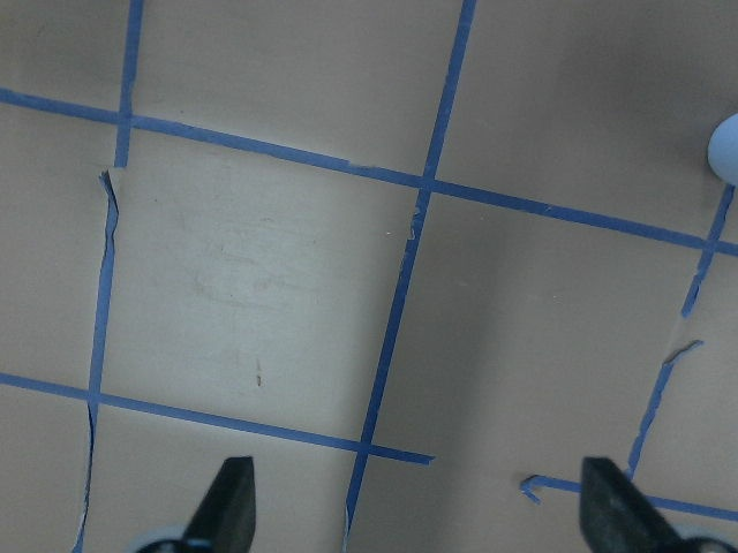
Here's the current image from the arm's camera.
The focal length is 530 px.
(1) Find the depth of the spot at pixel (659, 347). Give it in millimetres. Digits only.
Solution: 460
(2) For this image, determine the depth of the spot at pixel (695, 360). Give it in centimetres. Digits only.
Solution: 46.3
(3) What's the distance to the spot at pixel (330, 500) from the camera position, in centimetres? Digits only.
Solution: 49.0
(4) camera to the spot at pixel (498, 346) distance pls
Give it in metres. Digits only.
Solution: 0.459
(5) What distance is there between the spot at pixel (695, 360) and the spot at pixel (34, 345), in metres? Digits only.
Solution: 0.569
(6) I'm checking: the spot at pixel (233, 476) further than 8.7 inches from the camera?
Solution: Nope
